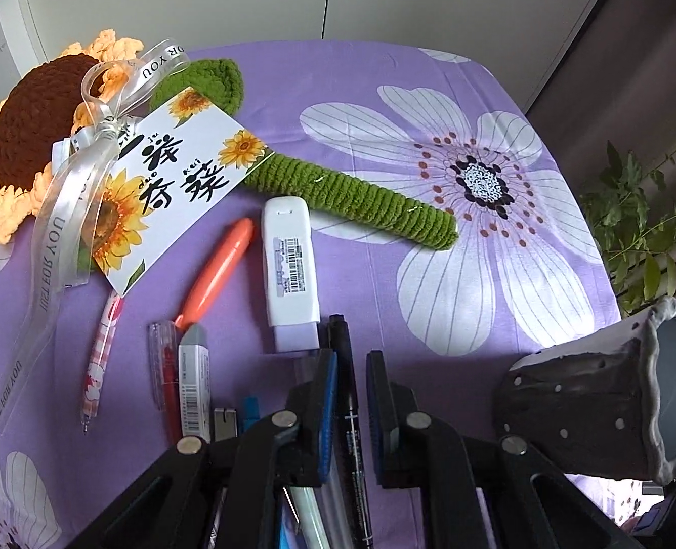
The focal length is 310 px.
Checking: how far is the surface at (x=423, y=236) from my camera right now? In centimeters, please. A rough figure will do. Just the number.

16

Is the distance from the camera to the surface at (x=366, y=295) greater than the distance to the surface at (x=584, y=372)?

Yes

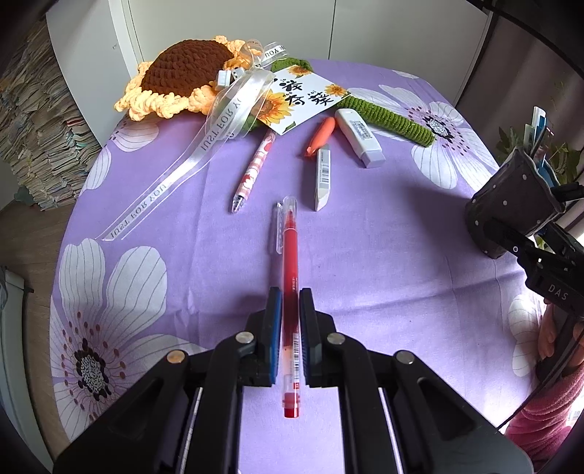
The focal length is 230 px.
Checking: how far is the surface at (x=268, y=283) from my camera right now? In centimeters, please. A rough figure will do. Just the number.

14

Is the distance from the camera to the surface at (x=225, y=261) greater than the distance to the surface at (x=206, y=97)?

No

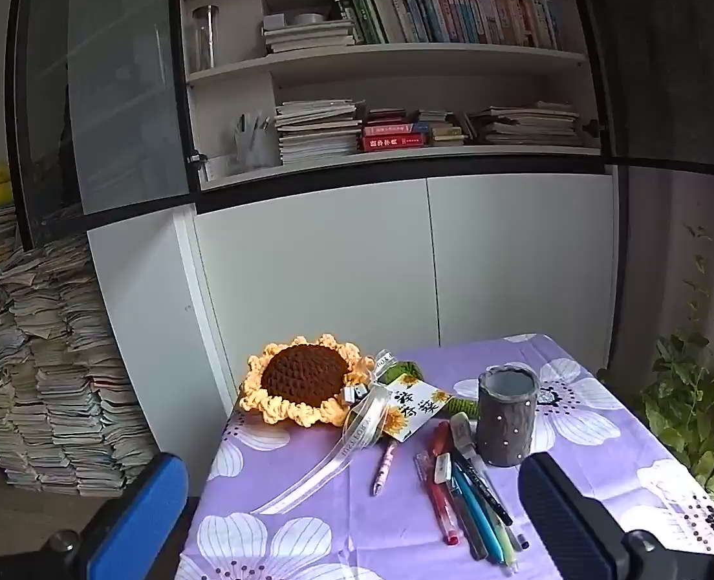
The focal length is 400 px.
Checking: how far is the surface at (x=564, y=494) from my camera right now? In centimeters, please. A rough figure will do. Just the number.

8

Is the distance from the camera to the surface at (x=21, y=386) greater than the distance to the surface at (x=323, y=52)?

Yes

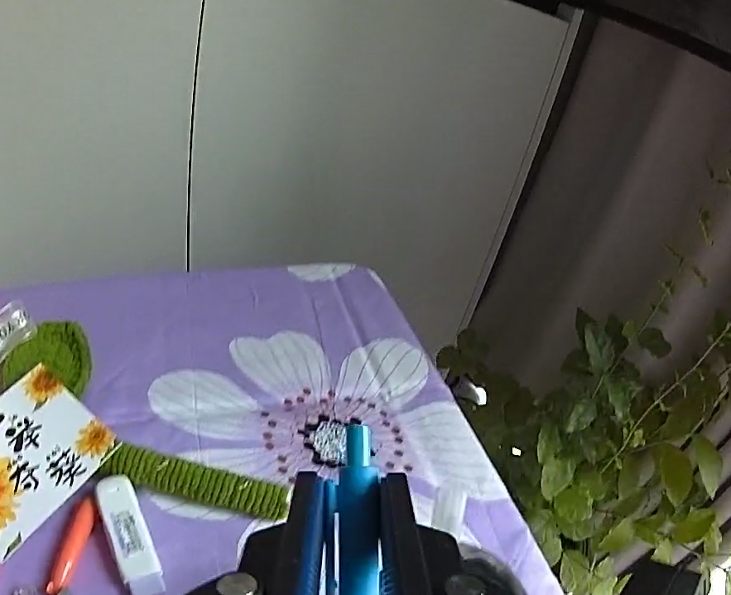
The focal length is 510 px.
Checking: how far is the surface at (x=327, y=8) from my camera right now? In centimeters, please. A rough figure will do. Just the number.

53

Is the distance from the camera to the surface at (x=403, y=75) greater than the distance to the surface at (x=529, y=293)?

No

